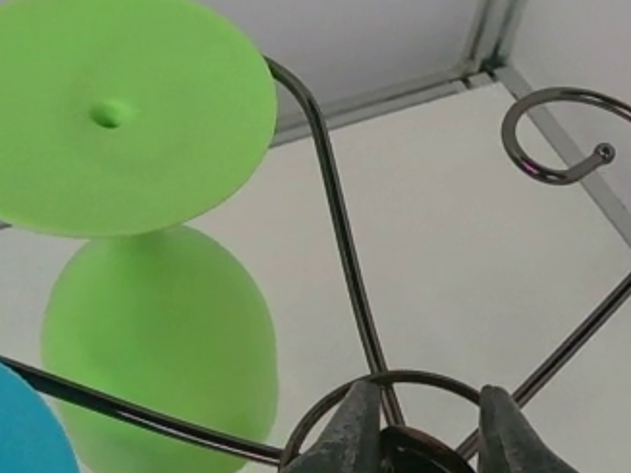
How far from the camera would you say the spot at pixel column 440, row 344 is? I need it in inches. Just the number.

21.0

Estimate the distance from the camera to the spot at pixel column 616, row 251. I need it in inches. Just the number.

23.5

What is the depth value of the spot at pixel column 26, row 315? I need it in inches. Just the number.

20.6

